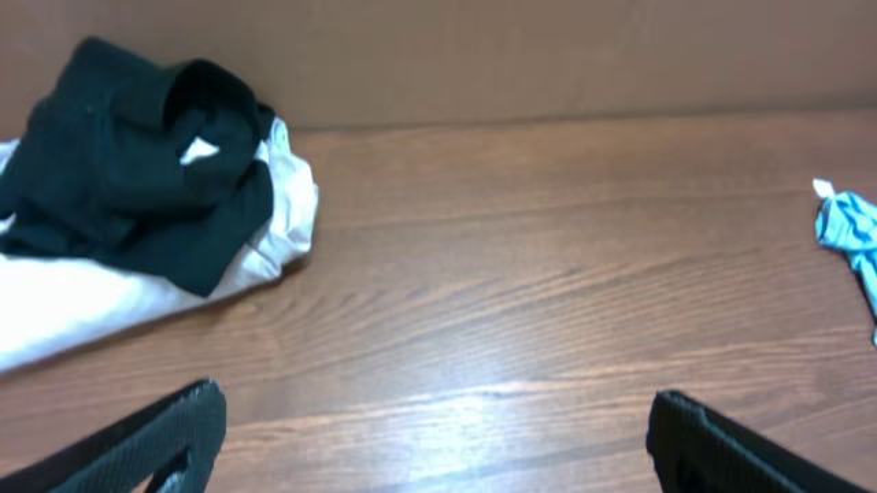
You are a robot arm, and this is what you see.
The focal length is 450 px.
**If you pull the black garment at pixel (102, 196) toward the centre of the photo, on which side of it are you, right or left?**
Right

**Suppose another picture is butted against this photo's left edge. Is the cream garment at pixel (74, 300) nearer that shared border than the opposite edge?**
Yes

